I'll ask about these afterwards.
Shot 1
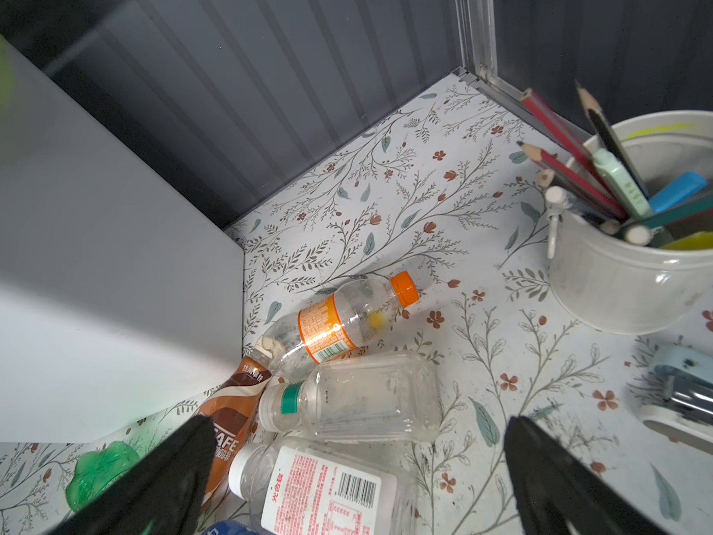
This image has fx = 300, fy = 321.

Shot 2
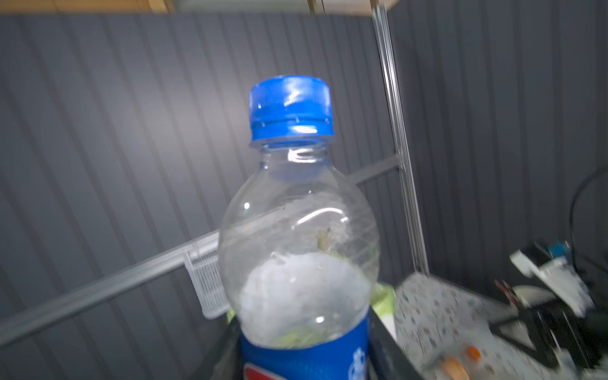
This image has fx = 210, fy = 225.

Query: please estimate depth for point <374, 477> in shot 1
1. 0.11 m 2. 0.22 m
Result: 2
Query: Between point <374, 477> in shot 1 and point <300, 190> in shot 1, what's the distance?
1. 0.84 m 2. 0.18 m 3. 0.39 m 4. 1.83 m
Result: 3
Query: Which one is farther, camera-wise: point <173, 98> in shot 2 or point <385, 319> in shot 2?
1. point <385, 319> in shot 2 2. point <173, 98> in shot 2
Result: 2
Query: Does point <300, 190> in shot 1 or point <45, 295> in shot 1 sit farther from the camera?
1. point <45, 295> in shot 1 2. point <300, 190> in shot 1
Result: 2
